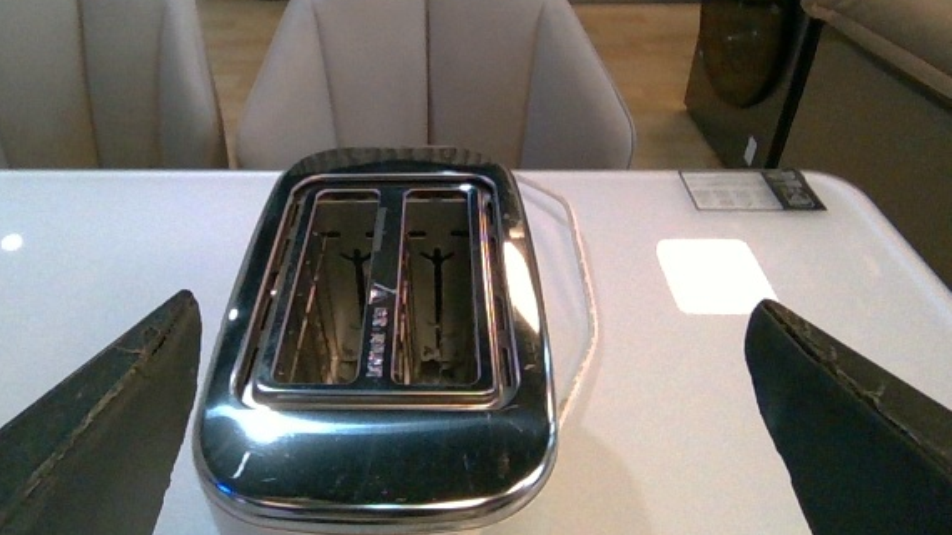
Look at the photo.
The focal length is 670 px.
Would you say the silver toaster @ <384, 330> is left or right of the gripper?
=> left
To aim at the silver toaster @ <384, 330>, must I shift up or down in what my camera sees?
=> down
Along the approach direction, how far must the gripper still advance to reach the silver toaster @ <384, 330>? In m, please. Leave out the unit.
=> 0.154
